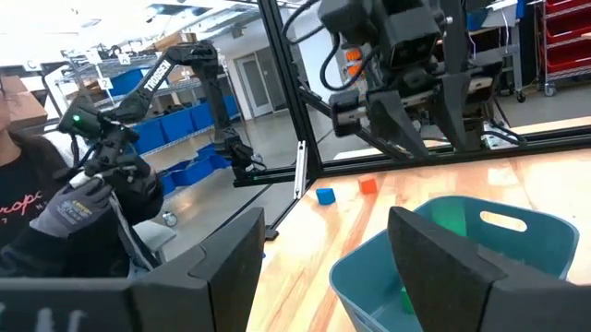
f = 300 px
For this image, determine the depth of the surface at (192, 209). 335.2 cm
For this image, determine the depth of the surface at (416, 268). 8.5 cm
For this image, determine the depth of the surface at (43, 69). 248.3 cm
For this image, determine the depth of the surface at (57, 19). 295.3 cm
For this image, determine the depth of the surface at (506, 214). 30.7 cm
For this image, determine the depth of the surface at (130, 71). 273.9 cm
